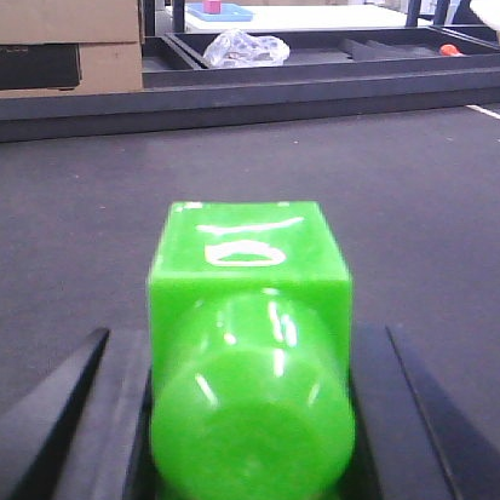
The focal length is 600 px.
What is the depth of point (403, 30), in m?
2.237
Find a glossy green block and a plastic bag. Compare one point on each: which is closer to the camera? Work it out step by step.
Glossy green block: pixel (252, 286), depth ≈ 9.6 cm
Plastic bag: pixel (235, 47), depth ≈ 181.2 cm
Comparison: 9.6 < 181.2
Answer: glossy green block
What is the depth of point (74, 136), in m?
1.031
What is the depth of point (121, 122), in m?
1.049
